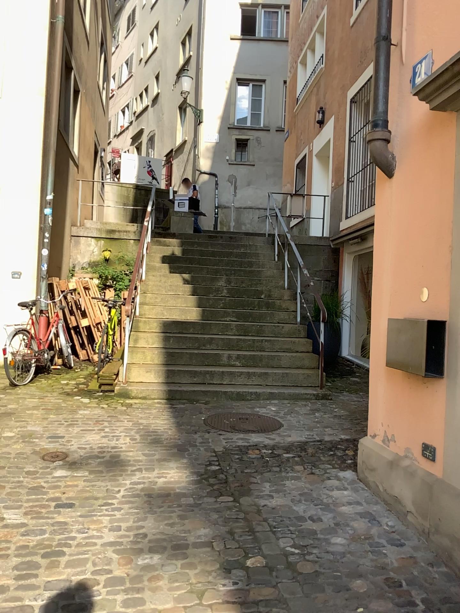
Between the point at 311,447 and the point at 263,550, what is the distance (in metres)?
1.53

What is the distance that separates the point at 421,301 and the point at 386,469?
101cm

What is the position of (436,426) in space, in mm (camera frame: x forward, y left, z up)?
(2574, -1038, -615)

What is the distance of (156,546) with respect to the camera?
2438mm

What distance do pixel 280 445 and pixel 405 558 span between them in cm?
161

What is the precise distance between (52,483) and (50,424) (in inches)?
51.1

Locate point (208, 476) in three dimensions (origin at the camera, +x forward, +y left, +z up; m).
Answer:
(3.30, 0.15, -1.12)

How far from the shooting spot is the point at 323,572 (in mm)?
2270

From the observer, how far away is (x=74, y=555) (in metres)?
2.34

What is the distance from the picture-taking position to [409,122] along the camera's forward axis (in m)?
2.91

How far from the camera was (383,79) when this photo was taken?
3266mm

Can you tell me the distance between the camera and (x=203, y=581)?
2.17 meters

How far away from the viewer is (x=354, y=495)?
307 cm

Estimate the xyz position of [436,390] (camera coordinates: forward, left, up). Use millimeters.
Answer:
(2582, -1041, -435)

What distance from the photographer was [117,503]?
9.43 ft

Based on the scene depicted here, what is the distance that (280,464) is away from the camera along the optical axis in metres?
3.54

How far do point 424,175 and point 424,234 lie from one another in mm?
328
